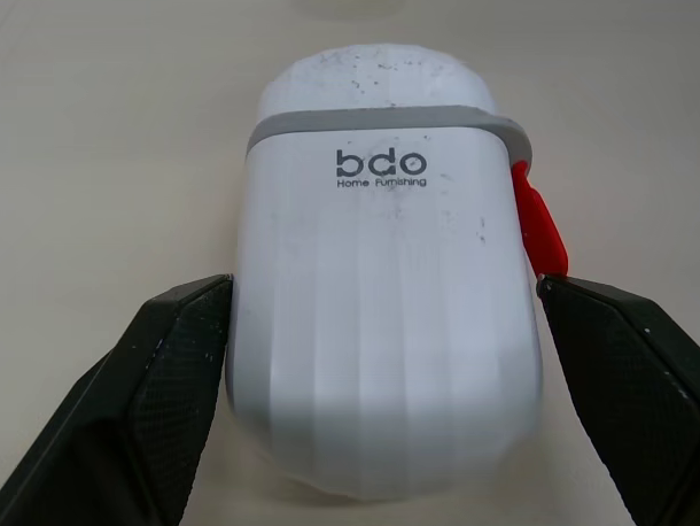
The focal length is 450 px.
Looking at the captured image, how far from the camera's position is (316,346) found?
77 millimetres

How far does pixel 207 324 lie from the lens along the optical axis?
8.3 cm

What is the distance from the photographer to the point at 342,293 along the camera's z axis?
82 millimetres

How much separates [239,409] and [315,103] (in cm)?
7.1

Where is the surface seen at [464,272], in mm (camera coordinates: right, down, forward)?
(21, 2, 84)

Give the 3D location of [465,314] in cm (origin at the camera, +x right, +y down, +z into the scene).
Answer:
(2.0, 0.9, 7.9)

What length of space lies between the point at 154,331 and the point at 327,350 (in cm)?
2.8

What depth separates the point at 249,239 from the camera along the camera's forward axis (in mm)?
94

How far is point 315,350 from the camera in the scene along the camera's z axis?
0.077m

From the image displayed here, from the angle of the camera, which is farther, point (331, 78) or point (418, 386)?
point (331, 78)

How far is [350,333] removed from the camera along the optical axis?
3.07 inches

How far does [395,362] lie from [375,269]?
0.018 meters

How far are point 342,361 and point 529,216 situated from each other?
60 mm

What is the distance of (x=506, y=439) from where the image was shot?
0.075 metres

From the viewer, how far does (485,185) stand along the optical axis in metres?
0.094

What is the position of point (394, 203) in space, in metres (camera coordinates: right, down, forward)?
(0.009, -0.012, 0.091)

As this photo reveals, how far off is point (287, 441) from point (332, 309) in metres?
0.024

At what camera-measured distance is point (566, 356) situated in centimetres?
8.8

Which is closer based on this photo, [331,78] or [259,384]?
[259,384]
